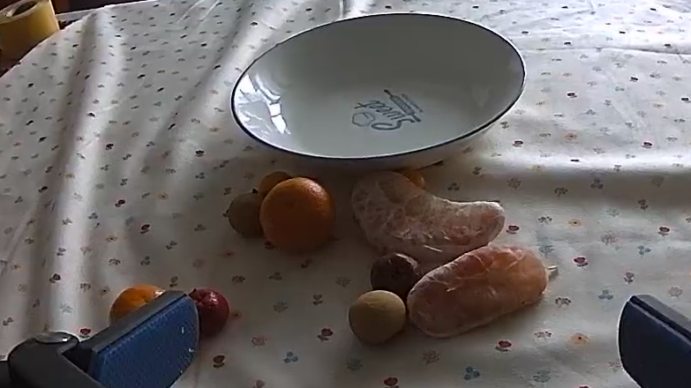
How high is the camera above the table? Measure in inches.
10.2 in
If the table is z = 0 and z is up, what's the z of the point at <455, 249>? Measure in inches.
0.6 in
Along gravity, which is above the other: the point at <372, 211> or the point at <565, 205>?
the point at <372, 211>
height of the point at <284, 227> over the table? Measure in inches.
0.9 in
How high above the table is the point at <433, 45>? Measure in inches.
0.9 in
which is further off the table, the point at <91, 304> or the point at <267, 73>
the point at <267, 73>
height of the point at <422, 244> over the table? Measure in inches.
0.7 in
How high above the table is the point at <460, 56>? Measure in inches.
0.8 in
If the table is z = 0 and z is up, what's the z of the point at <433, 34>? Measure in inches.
1.1 in
